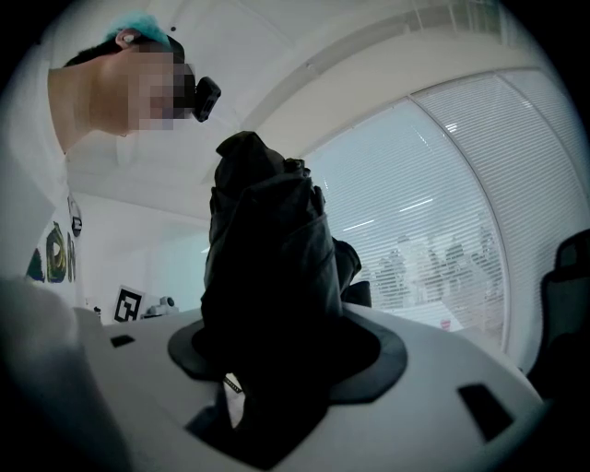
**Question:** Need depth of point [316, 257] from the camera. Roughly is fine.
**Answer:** 8 centimetres

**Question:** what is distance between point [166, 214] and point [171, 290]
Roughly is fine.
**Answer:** 124 centimetres

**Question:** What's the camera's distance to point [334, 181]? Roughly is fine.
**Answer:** 101 centimetres

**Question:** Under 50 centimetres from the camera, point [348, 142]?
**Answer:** No

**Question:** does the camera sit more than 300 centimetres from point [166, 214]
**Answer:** No

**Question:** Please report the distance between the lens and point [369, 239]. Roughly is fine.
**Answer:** 78 centimetres

